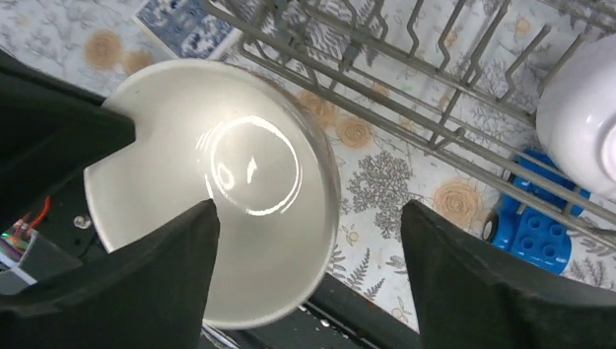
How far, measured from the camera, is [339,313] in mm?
376

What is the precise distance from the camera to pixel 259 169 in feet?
0.71

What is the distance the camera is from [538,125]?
0.946 feet

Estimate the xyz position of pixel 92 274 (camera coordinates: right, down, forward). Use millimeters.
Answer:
(-43, 20, 85)

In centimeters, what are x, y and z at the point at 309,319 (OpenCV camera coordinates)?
(0.2, 12.5, 37.1)

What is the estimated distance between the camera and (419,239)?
12.3 centimetres

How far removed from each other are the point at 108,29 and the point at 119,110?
0.28 metres

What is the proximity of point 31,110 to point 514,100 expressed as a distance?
346mm

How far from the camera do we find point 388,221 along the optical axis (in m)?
0.37

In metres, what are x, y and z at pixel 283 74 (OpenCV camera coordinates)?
(-0.022, -0.089, 0.377)

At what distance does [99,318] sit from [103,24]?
1.354 ft

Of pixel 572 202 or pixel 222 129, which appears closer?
pixel 222 129

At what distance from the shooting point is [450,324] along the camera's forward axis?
9.7cm

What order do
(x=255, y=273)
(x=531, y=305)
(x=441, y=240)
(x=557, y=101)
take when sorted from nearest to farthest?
(x=531, y=305)
(x=441, y=240)
(x=255, y=273)
(x=557, y=101)

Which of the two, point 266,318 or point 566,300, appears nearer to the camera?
point 566,300

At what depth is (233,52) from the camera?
1.275 ft

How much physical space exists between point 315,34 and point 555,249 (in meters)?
0.26

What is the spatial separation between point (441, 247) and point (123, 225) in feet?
0.49

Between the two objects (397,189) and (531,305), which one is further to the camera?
(397,189)

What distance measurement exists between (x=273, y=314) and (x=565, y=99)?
212 millimetres

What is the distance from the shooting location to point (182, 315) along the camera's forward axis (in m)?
0.11

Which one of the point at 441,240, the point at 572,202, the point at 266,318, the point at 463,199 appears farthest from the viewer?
the point at 463,199

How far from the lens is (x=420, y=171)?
0.36 metres
